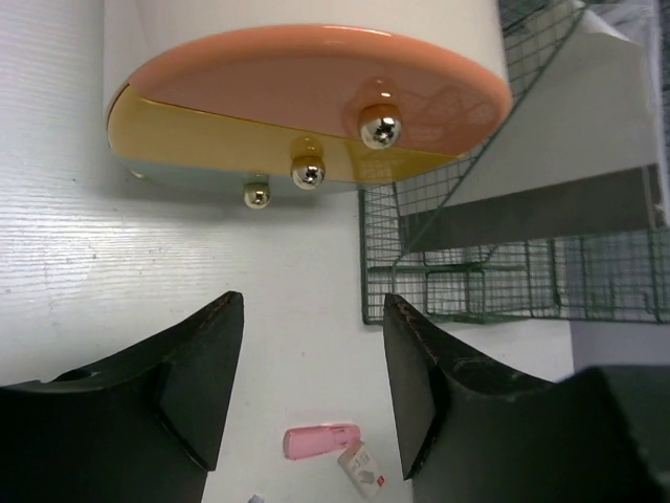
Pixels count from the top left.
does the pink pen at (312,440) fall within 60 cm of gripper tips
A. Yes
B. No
A
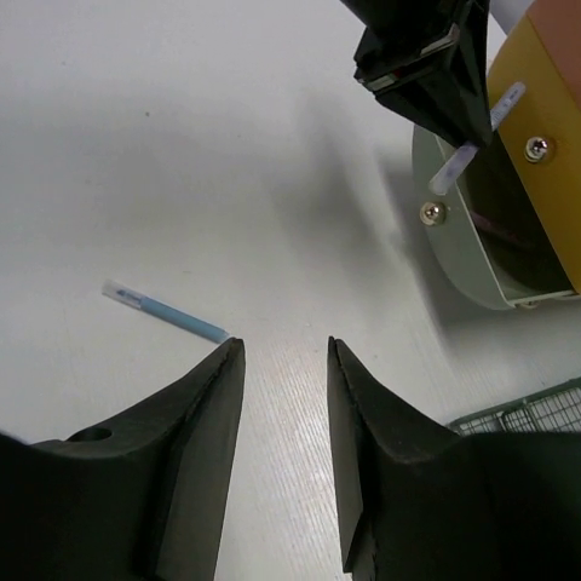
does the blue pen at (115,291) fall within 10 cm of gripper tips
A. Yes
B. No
B
